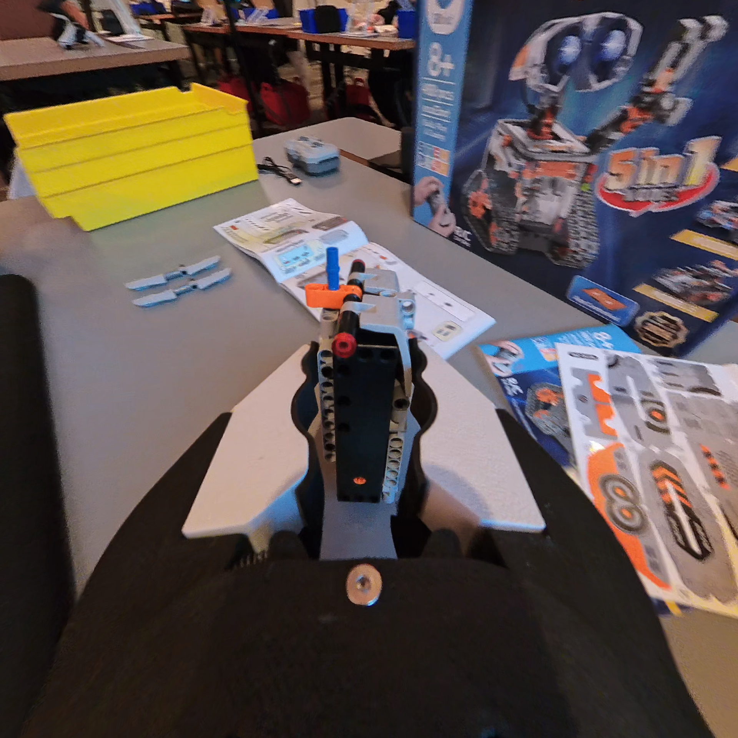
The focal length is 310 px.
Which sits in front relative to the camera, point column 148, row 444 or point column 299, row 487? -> Point column 299, row 487
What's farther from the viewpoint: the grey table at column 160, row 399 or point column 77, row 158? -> Point column 77, row 158
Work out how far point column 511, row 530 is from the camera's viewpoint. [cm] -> 6.2 cm
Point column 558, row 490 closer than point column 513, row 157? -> Yes
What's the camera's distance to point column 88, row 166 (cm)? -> 38.4 cm
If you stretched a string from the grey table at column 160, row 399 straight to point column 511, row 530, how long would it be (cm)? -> 26.6 cm
